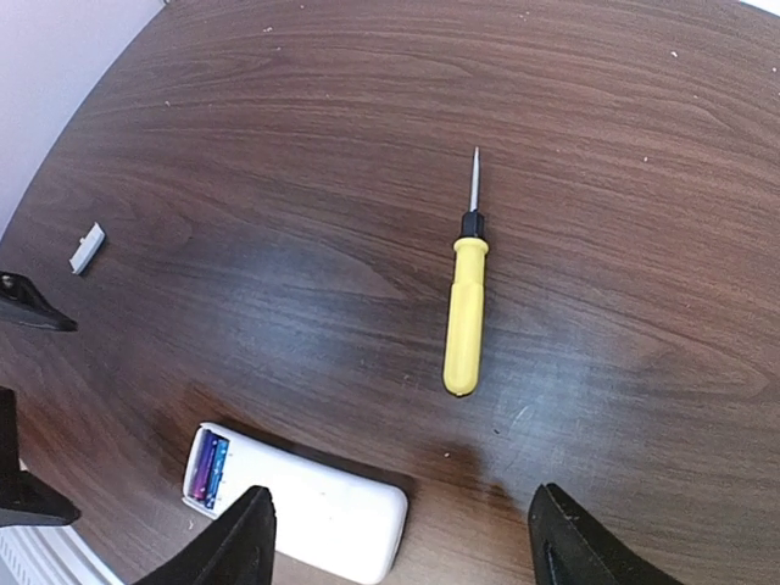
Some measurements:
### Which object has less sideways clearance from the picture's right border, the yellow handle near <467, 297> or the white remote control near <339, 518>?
the yellow handle

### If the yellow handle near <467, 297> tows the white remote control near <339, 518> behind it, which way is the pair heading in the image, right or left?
right

